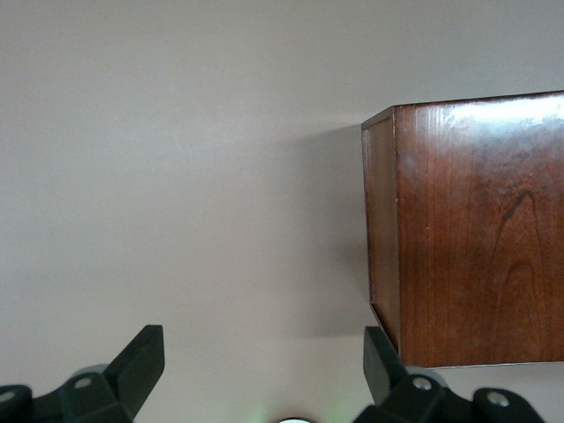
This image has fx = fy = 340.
Only counting the approach direction, the box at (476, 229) is forward of the fingertip plane by 25.8 cm.
In the wrist camera view, aligning the jaws with the box takes a move of 24.6 cm to the right and 2.2 cm up.
